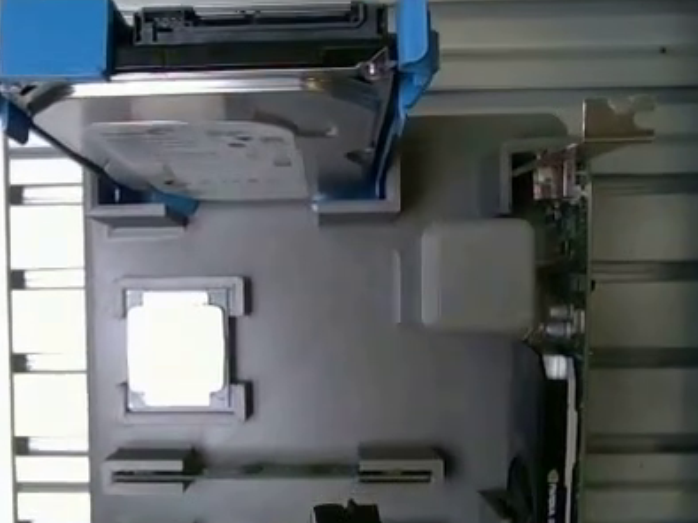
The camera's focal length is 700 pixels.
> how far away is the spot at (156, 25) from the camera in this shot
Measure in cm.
17.1cm.
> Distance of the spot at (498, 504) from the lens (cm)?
29.2cm.
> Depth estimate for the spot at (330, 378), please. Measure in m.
0.310m.
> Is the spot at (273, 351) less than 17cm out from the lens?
No.
